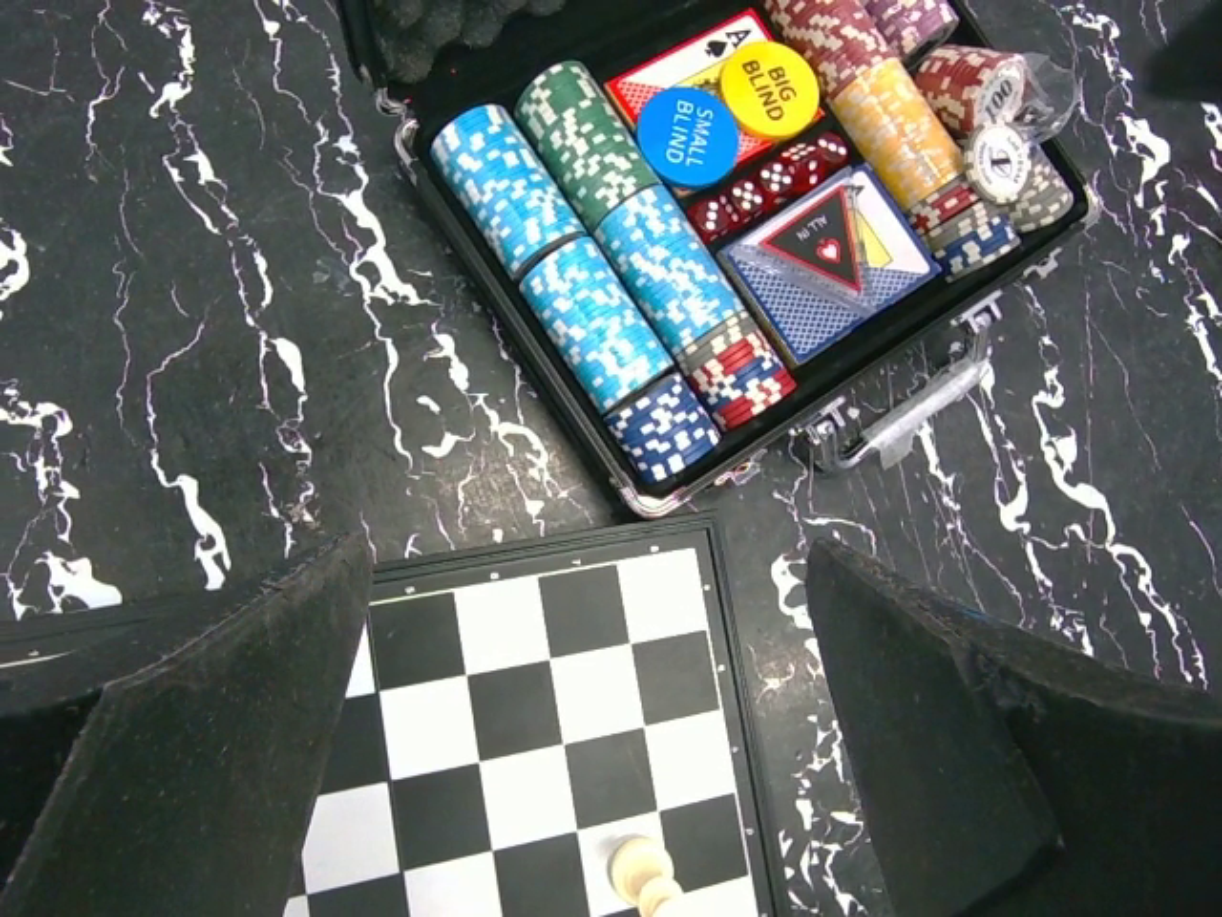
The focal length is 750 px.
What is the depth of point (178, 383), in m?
0.328
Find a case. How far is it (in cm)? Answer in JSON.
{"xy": [608, 37], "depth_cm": 34.4}
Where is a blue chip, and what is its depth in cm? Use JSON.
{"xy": [684, 128], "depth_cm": 34.9}
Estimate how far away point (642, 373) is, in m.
0.314
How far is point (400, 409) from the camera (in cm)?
34.3
